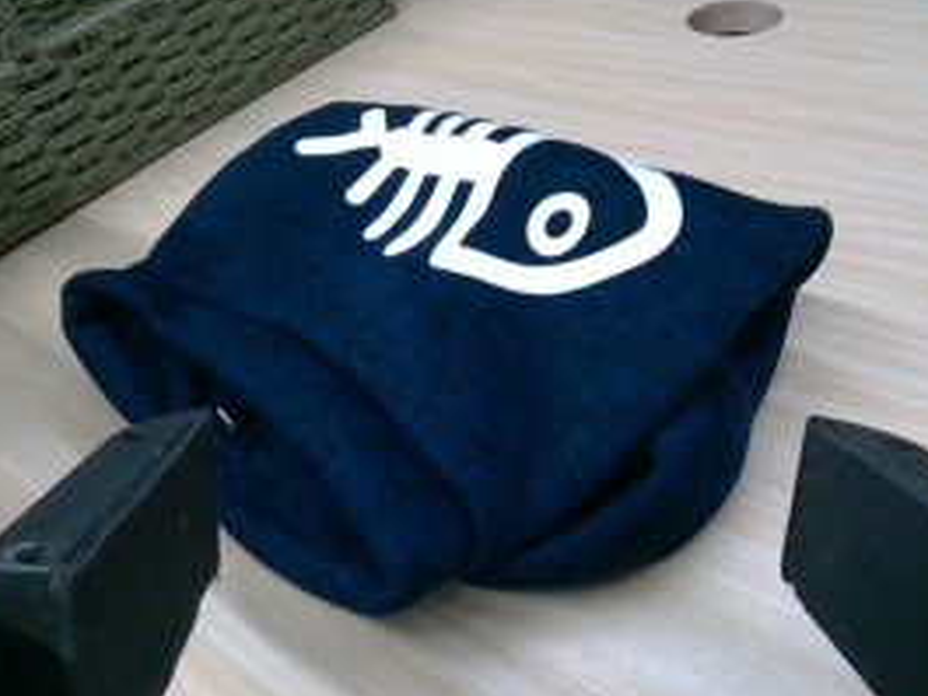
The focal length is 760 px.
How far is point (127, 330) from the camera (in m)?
0.244
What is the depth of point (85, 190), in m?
0.385
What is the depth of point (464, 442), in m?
0.189
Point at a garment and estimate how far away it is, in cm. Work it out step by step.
Pixel: (474, 327)
Edge pixels: (89, 273), (744, 454)
Apparent size = sqrt((744 - 89)^2 + (454 - 273)^2) = 680 px
Real size ≈ 20.1 cm
Distance = focal length * real size / apparent size = 760 * 20.1 / 680 = 22.5 cm
